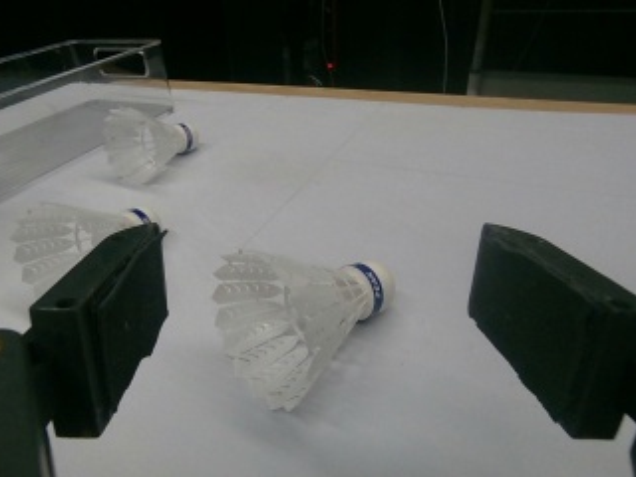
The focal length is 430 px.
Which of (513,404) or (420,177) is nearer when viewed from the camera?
(513,404)

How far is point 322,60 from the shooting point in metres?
1.560

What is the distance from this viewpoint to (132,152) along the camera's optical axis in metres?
0.341

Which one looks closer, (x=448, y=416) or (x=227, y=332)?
(x=448, y=416)

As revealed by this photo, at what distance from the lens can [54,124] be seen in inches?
14.19

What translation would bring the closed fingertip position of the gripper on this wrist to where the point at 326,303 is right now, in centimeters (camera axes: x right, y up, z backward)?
(0.3, -1.8, -5.1)

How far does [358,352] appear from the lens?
0.194m

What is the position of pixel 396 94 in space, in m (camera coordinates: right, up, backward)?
(0.088, 0.164, -0.499)

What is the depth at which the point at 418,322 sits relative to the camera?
0.207 m

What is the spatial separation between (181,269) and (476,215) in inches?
7.27

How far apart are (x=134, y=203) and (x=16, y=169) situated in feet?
0.393

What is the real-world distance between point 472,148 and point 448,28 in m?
1.146

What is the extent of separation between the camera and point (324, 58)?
61.31 inches

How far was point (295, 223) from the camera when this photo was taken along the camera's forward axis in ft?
0.927

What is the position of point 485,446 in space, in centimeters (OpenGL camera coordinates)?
(5.9, -7.4, -15.8)

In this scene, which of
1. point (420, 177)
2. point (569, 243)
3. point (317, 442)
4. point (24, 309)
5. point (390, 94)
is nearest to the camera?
point (317, 442)

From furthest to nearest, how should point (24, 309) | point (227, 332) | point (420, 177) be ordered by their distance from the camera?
1. point (420, 177)
2. point (24, 309)
3. point (227, 332)

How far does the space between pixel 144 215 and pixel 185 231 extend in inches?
1.29

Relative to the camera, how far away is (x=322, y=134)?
0.404 metres

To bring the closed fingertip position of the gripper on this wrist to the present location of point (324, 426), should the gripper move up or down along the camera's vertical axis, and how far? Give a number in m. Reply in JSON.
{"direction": "down", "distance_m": 0.065}

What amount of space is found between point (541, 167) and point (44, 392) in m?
0.344

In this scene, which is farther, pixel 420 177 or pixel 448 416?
pixel 420 177

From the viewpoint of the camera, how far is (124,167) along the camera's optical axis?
1.133 ft

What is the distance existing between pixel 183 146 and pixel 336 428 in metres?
0.282

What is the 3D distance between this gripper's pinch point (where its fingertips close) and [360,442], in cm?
8.4

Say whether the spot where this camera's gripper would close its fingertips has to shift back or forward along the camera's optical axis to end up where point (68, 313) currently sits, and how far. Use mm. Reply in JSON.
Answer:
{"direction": "back", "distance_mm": 52}

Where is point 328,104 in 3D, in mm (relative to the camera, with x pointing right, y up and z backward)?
(11, 146, -472)
